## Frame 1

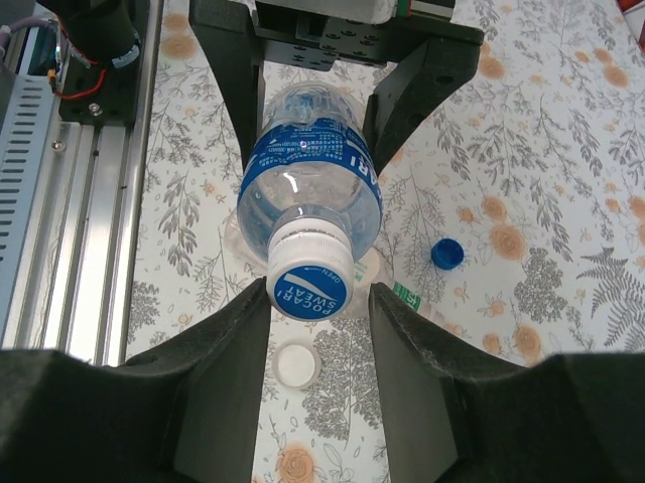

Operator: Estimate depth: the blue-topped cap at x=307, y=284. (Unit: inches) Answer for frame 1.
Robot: 5.0 inches.
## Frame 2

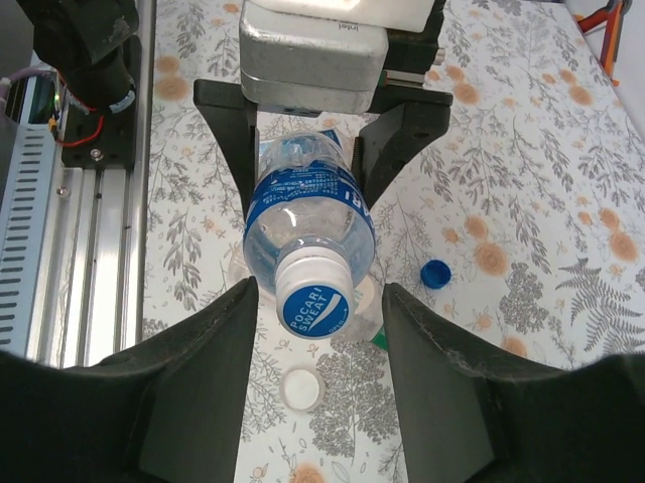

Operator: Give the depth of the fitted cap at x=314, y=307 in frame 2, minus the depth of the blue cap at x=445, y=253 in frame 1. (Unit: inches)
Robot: -10.5 inches.
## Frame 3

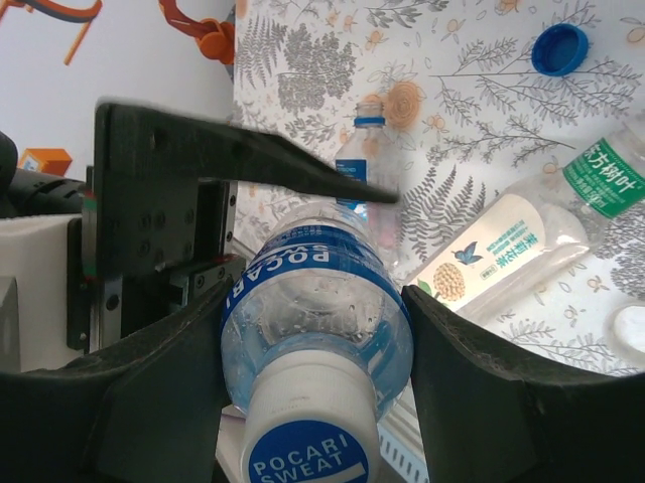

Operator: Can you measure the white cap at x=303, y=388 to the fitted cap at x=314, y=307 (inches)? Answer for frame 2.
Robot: 9.9 inches.
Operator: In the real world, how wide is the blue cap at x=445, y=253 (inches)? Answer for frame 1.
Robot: 1.4 inches.
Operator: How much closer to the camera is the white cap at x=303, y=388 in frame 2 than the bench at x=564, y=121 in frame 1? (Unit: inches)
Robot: 6.1 inches.
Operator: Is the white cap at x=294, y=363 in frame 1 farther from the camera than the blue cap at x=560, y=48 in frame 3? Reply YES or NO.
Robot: YES.
